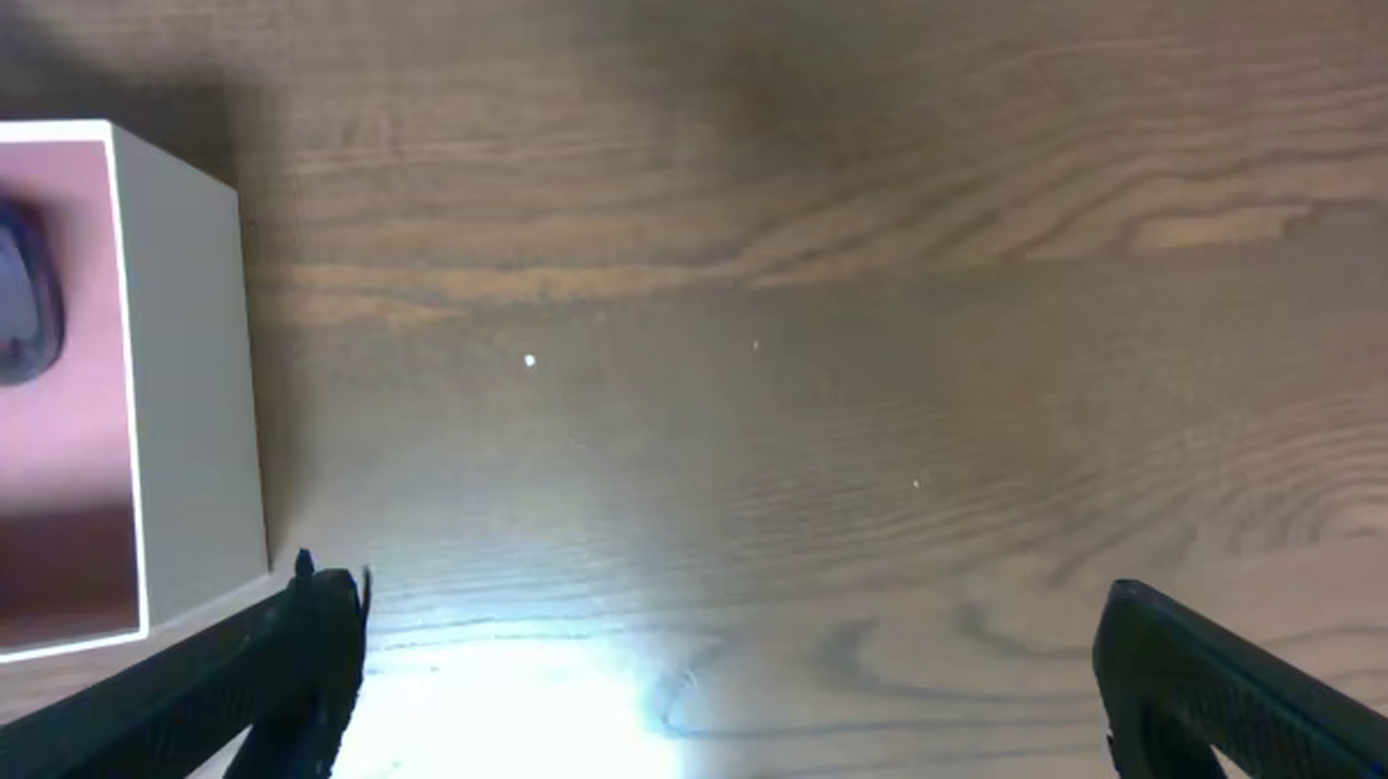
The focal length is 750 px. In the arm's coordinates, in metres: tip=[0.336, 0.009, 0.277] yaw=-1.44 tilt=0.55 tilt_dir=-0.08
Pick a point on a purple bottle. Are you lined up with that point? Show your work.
Purple bottle: pixel (42, 333)
Spot straight below the gripper: (656, 490)
Offset right in the image ~ -0.280 m
Offset up in the image ~ 0.071 m
Image right, in the arm's axes = (cos(yaw), sin(yaw)) = (cos(-1.44), sin(-1.44)) = (0.130, -0.991)
Image up, in the arm's axes = (-sin(yaw), cos(yaw)) = (0.991, 0.130)
Move = offset right * image right + offset up * image up = -0.280 * (0.130, -0.991) + 0.071 * (0.991, 0.130) = (0.034, 0.287) m
Target = tip + move = (0.336, 0.009) + (0.034, 0.287) = (0.370, 0.296) m
Distance to move = sqrt(0.034**2 + 0.287**2) = 0.289 m
Lined up (within 0.02 m)? 0.289 >= 0.02, so no
